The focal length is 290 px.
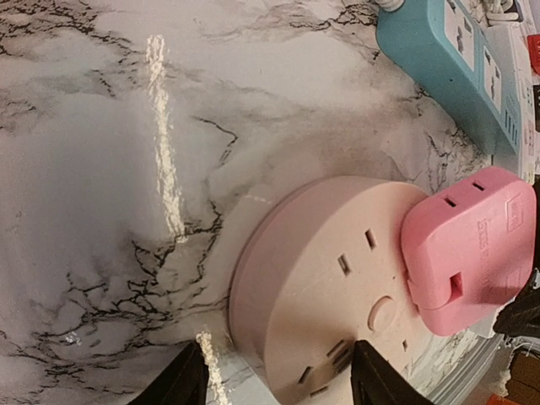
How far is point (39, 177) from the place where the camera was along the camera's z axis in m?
0.063

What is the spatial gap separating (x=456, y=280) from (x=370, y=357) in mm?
45

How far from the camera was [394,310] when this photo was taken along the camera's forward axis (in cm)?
10.0

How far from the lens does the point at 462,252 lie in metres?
0.083

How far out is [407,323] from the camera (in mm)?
108

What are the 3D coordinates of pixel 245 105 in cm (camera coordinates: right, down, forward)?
(-1.0, -3.5, 9.1)

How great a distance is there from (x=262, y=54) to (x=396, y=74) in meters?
0.075

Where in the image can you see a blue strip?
(456,59)

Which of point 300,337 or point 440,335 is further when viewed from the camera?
point 440,335

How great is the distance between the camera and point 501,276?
8.8 centimetres

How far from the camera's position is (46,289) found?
0.067 meters

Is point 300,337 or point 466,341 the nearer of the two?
point 300,337

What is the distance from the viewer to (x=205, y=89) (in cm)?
8.4

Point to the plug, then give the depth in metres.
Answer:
(468, 245), 0.081 metres

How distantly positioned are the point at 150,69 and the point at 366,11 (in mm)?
105

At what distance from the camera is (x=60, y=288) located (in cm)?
6.9

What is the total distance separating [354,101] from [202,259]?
0.089 metres

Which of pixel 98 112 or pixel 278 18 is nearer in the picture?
pixel 98 112

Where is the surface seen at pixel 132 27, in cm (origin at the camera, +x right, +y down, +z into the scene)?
(-4.5, -5.6, 6.9)

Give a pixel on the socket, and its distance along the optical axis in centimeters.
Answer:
(321, 287), 8.1 centimeters
